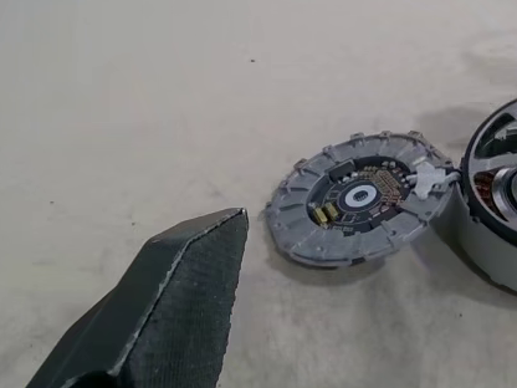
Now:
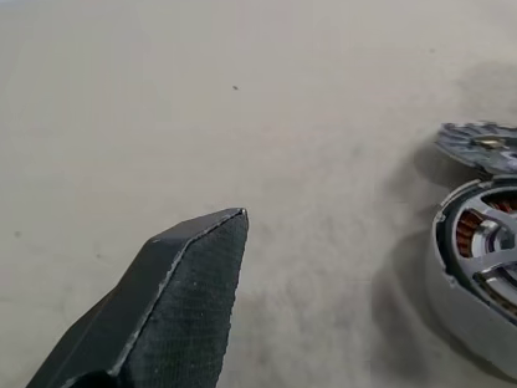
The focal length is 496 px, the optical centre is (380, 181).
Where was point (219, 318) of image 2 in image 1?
on the gripper
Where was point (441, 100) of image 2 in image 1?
[456, 72]
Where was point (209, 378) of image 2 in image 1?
on the gripper
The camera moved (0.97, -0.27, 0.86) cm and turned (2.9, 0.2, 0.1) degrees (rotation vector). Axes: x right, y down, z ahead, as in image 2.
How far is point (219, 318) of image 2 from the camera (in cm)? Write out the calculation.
In image 1: it moves with the camera, so can't triangulate
Depth ~ 8.7 cm
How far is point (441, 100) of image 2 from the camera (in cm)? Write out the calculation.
In image 1: (456, 72)
Lens distortion: small
Without the rotation = (456, 72) rotated by (-2.9, -0.2, -0.1) degrees = (453, 98)
Disparity in x = 453 - 441 = 12 px
Pixels from centre = 453 - 380 = 73 px
Depth = (focal length * move right - pixels from centre * move ahead) / disparity = (496 * 0.97 - 73 * 0.86) / 12 = (481.12 - 62.78) / 12 = 418.34 / 12 = 34.9 cm
